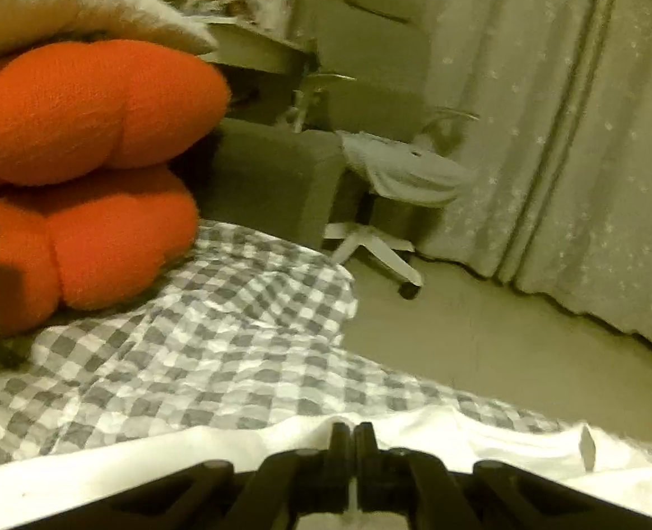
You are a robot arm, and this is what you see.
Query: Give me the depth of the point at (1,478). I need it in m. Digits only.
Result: 0.158
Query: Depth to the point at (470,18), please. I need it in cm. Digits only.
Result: 142.9
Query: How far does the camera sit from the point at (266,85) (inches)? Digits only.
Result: 64.4
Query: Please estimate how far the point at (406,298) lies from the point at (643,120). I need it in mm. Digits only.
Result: 1314
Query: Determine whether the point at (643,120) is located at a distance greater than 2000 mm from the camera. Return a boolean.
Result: False
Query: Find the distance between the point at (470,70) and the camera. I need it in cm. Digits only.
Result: 150.8
